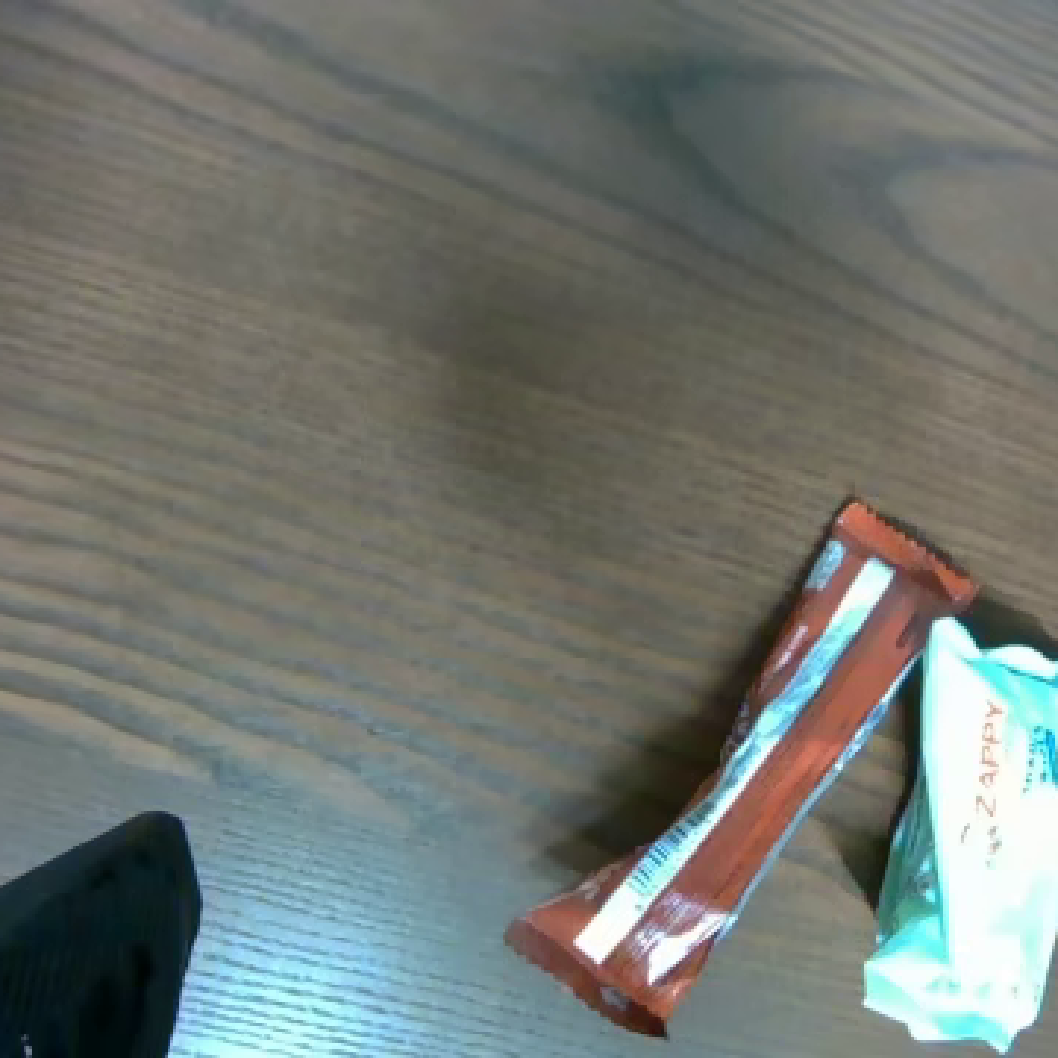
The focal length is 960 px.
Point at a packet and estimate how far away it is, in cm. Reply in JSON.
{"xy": [621, 938], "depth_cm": 25.3}
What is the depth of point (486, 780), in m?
0.29
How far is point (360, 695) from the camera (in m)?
0.28
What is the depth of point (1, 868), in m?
0.26
